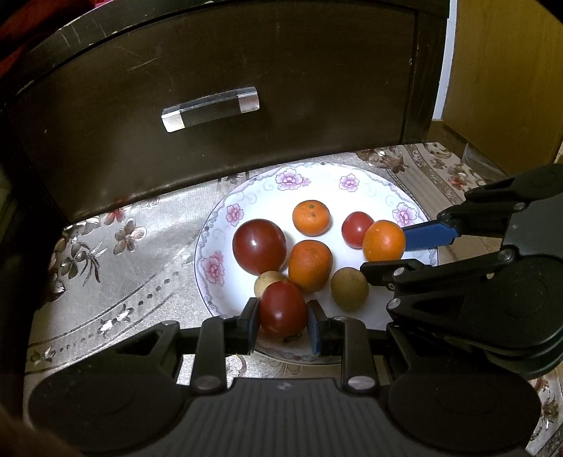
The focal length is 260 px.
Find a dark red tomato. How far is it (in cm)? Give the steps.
Position in the image: (356, 224)
Edge pixels: (347, 244), (363, 212)
Span in pixels = sqrt((363 - 347)^2 + (244 - 212)^2) = 36 px
Real span: about 2.8 cm
Distance from the camera = focal length * real span / span in pixels = 260 * 2.8 / 36 = 20.2 cm
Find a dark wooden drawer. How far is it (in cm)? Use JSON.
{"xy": [329, 69], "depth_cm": 21.5}
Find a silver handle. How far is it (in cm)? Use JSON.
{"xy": [233, 102], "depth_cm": 20.8}
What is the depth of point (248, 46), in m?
0.18
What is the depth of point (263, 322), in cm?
14.7
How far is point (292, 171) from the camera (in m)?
0.24
